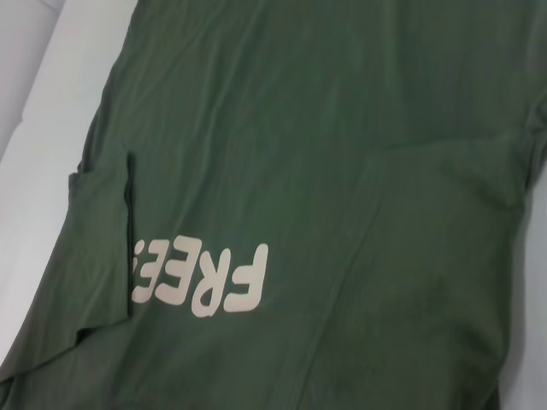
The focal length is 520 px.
From where the picture was taken, point [33, 390] is about 485 millimetres away.
Point [465, 272] lies at a distance from point [266, 84] of about 236 millimetres.
In camera coordinates, point [242, 326] has a depth of 335 millimetres.
Point [465, 272] sits 243 millimetres from the camera.
